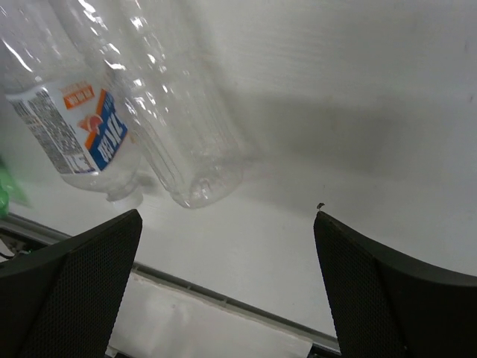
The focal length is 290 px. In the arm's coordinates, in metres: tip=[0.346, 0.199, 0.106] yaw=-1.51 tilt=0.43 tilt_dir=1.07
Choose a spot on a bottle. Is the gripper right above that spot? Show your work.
Bottle: at (58, 95)
Spot straight below the gripper: (277, 132)
Error right in the image ~ -0.141 m
Error up in the image ~ 0.030 m
Image right, in the arm's axes = (cos(yaw), sin(yaw)) = (cos(-1.51), sin(-1.51)) = (0.061, -0.998)
Image up, in the arm's axes = (-sin(yaw), cos(yaw)) = (0.998, 0.061)
Move = error right * image right + error up * image up = -0.141 * (0.061, -0.998) + 0.030 * (0.998, 0.061) = (0.021, 0.143) m
New position = tip + move = (0.346, 0.199) + (0.021, 0.143) = (0.367, 0.342) m
Length of the move = sqrt(0.021**2 + 0.143**2) = 0.145 m
Lined up (within 0.02 m)? 0.145 >= 0.02, so no
